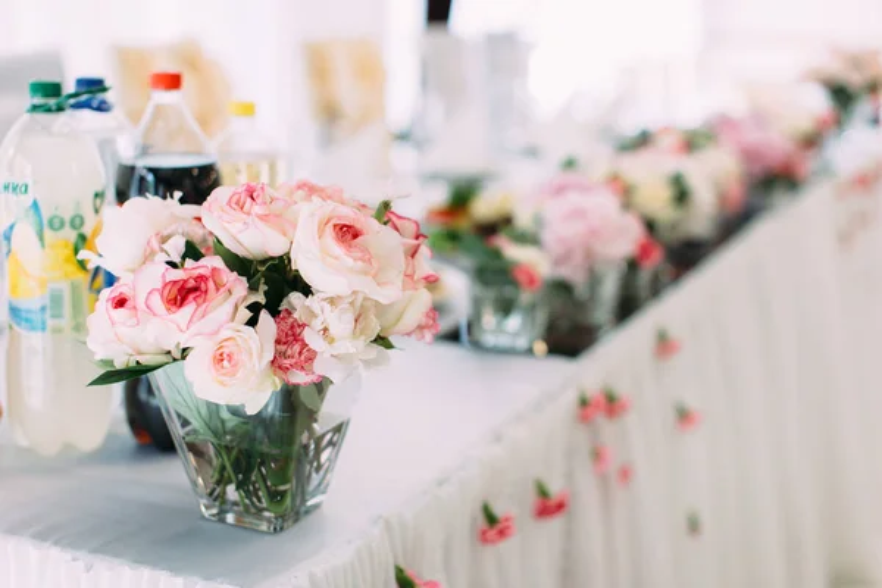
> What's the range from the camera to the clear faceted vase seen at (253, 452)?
The depth of the clear faceted vase seen at (253, 452) is 131.9 cm.
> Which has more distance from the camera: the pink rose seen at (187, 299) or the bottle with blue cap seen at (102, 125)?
Between the bottle with blue cap seen at (102, 125) and the pink rose seen at (187, 299), the greater distance from the camera belongs to the bottle with blue cap.
